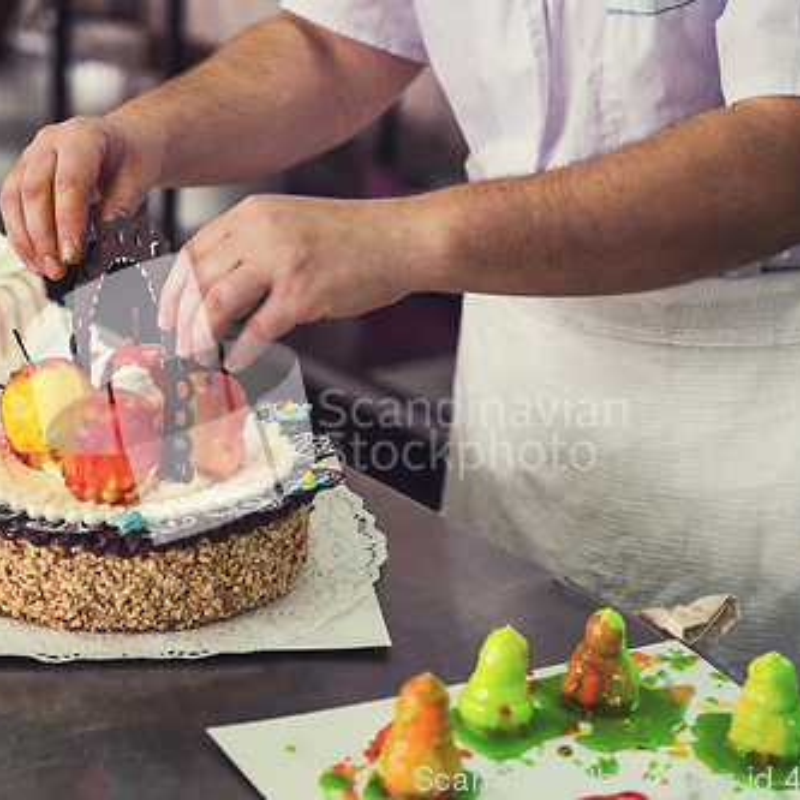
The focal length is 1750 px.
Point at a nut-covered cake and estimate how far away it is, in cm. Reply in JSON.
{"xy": [114, 500], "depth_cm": 99.2}
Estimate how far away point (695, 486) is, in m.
1.206
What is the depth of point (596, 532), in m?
1.249
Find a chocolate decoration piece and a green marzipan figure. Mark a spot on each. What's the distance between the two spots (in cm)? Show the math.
Chocolate decoration piece: pixel (106, 260), depth ≈ 103.2 cm
Green marzipan figure: pixel (498, 685), depth ≈ 90.3 cm
Gap in the image plane ≈ 31.6 cm
Depth gap = 103.2 - 90.3 = 12.9 cm
Distance = sqrt(gap in the image plane^2 + depth gap^2) = sqrt(31.6^2 + 12.9^2) = 34.1 cm
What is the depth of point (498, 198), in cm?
100.3
